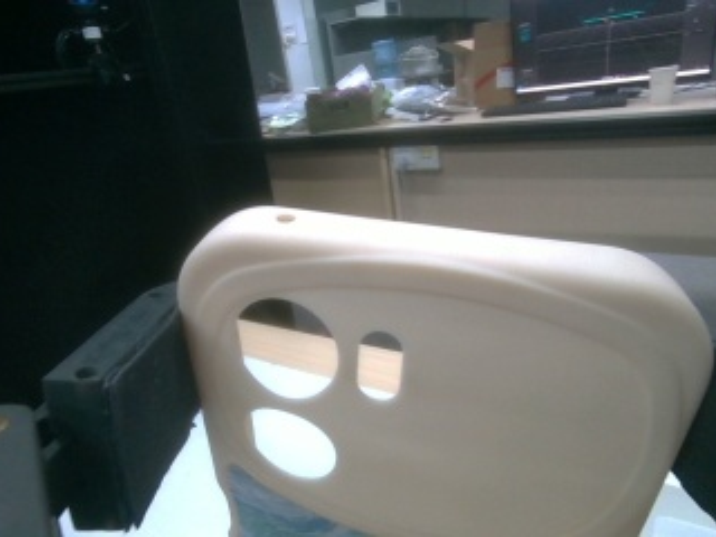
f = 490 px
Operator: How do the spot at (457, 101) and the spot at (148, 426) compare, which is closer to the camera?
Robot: the spot at (148, 426)
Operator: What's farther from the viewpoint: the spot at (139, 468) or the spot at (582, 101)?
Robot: the spot at (582, 101)
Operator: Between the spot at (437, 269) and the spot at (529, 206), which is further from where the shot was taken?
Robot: the spot at (529, 206)
